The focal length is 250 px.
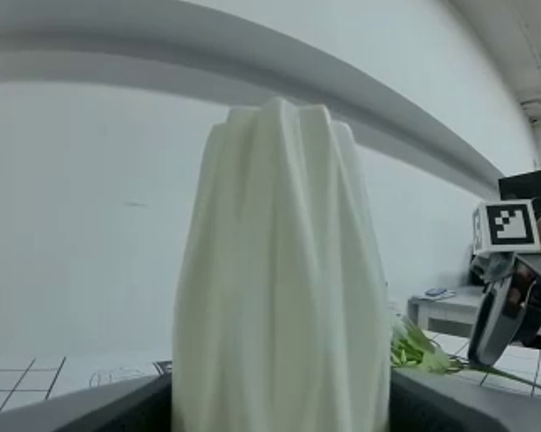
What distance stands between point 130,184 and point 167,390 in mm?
531

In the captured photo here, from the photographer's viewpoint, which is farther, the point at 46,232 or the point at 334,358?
the point at 46,232

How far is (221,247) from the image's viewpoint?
0.081 meters

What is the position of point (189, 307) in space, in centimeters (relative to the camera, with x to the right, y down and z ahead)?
(-2.8, 3.0, 8.0)

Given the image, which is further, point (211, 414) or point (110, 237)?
point (110, 237)

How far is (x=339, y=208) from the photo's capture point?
8.2 cm

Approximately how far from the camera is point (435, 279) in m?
1.046

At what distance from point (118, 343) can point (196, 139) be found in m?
0.494

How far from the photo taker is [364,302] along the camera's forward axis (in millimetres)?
76

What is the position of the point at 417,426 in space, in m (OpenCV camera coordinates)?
(0.050, 0.070, 0.061)

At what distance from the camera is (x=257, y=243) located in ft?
0.256

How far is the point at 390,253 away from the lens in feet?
2.919

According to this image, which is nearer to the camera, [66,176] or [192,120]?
[66,176]

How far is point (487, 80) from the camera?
1.601 m

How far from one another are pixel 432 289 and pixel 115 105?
4.197ft

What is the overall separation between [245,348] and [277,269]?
26 mm

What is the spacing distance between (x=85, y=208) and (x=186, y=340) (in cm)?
53.3

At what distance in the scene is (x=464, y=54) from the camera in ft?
4.451

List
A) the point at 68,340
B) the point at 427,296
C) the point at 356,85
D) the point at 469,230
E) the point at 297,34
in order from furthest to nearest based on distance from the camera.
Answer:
the point at 469,230, the point at 427,296, the point at 356,85, the point at 297,34, the point at 68,340

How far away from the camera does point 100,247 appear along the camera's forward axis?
1.551 feet

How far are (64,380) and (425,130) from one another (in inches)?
53.78

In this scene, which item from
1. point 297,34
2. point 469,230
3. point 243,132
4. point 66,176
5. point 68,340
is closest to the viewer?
point 243,132

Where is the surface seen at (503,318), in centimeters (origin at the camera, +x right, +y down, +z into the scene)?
(25.5, 10.3, 20.2)
